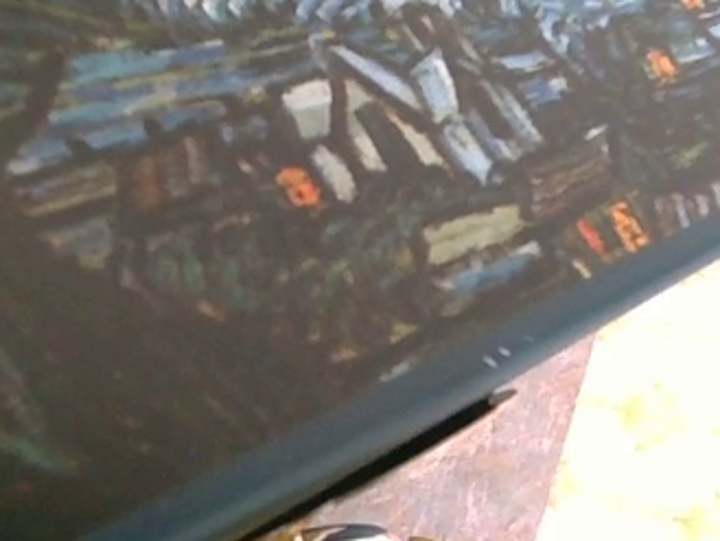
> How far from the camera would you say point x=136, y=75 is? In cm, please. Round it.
7 cm
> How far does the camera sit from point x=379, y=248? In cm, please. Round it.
7 cm
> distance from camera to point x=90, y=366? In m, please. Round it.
0.06 m
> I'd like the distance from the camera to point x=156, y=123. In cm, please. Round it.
7 cm
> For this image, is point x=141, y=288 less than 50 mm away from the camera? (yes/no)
no
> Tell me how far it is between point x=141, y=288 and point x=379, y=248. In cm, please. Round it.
2 cm
